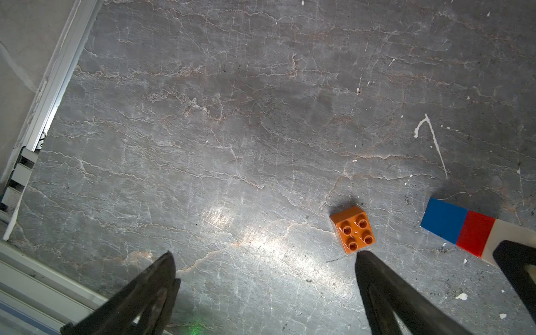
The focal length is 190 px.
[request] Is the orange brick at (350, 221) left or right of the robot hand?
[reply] Right
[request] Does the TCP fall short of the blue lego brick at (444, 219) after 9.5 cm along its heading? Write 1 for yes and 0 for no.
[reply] 0
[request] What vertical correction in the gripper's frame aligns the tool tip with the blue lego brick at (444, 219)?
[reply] Down 4.1 cm
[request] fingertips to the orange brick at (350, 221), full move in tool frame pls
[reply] Right 8.1 cm, down 4.5 cm, forward 7.8 cm
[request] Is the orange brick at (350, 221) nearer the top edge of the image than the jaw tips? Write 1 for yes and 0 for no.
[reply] 1
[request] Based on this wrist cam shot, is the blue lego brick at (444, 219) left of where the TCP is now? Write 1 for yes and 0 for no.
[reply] 0
